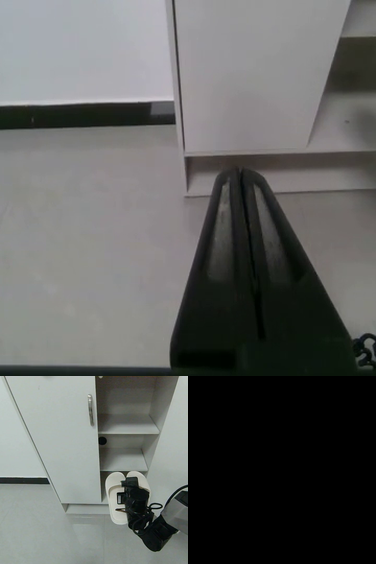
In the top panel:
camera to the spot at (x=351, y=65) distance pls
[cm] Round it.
roughly 83 centimeters

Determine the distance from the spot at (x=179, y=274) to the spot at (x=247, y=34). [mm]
roughly 465 millimeters

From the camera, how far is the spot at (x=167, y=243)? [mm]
roughly 748 millimeters

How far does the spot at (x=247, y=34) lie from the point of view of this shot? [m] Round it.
roughly 0.51 meters

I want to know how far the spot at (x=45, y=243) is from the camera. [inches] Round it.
roughly 30 inches

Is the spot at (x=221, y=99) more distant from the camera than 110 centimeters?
no

